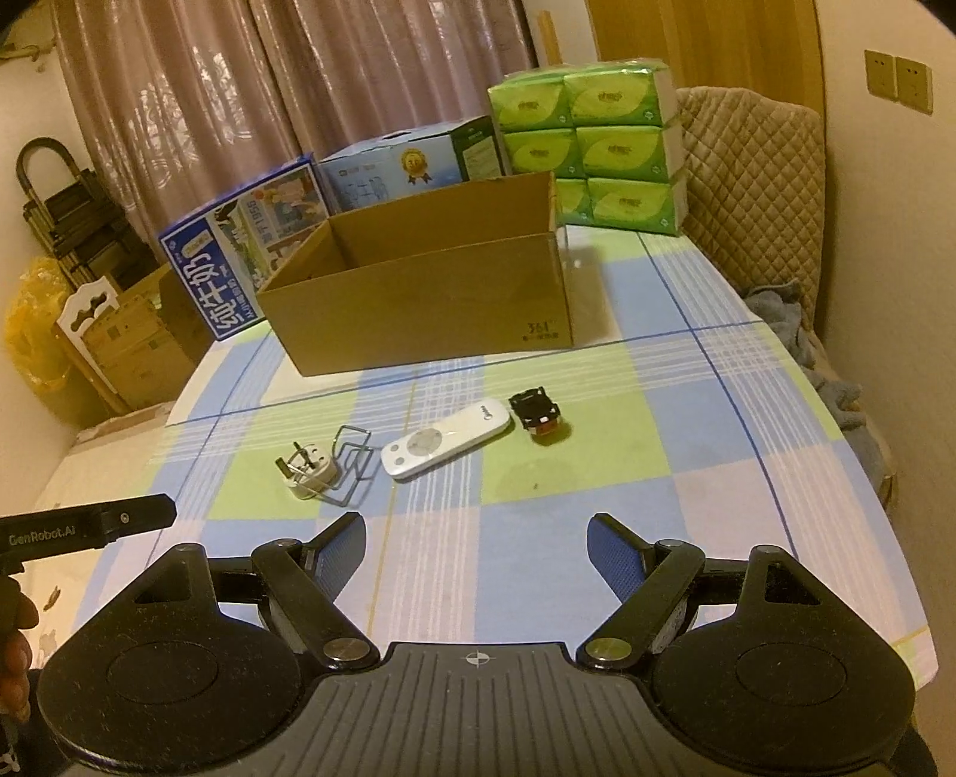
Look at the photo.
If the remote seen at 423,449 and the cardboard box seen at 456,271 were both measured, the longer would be the cardboard box.
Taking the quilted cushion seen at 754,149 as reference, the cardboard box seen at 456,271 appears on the left side in the photo.
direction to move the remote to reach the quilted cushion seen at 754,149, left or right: right
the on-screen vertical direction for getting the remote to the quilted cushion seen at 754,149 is up
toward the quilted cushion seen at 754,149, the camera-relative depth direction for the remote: farther
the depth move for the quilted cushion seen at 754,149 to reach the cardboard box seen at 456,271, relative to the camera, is closer
